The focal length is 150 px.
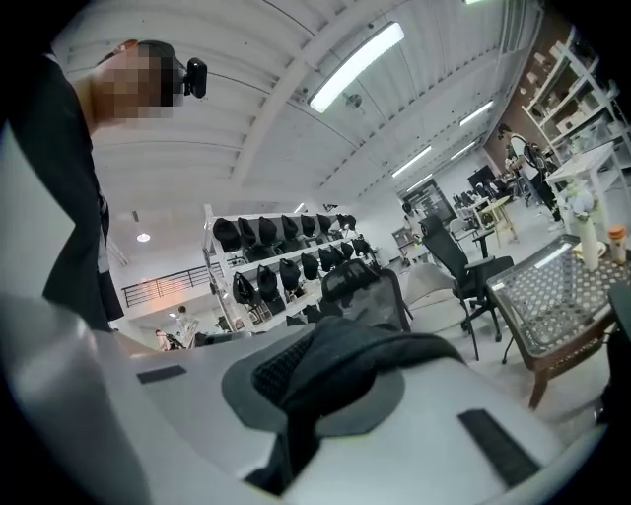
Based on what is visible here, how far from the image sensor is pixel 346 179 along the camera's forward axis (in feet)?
11.224

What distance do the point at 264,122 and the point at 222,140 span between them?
546 mm

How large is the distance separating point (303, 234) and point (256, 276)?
2.570ft

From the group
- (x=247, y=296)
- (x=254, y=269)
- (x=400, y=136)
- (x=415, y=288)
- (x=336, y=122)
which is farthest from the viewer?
(x=400, y=136)

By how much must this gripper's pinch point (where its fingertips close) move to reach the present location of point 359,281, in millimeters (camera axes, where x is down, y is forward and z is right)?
(122, 750, 245)

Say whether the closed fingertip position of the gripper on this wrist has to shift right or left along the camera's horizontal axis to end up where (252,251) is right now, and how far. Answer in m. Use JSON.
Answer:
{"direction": "left", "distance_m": 0.584}

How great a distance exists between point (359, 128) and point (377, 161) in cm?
130.6

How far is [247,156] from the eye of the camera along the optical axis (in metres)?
1.553

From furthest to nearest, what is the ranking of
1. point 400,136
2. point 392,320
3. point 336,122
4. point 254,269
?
point 400,136 > point 336,122 > point 254,269 > point 392,320

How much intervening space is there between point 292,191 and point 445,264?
2790mm

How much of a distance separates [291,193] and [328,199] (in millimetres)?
1302

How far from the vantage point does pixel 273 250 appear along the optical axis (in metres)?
1.450

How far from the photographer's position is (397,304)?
0.737 meters

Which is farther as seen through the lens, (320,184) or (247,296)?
(320,184)

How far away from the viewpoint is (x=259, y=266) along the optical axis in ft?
3.458

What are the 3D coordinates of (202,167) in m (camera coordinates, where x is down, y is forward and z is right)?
(-1.074, 1.446, -1.473)

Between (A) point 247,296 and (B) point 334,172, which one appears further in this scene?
(B) point 334,172

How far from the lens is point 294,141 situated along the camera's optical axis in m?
1.841

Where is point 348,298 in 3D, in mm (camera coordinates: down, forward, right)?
(294, 912, 186)

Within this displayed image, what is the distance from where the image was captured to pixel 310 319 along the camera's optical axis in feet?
3.553

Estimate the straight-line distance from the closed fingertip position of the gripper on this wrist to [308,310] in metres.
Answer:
1.104

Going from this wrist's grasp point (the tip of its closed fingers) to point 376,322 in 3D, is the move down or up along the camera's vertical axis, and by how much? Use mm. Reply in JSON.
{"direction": "down", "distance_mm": 350}

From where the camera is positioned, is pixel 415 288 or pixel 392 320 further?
pixel 415 288

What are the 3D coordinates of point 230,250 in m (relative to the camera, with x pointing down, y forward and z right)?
(-0.015, 0.988, -0.646)

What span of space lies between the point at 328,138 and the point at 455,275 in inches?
98.60

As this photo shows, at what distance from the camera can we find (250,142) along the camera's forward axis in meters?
1.439

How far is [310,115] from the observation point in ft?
5.025
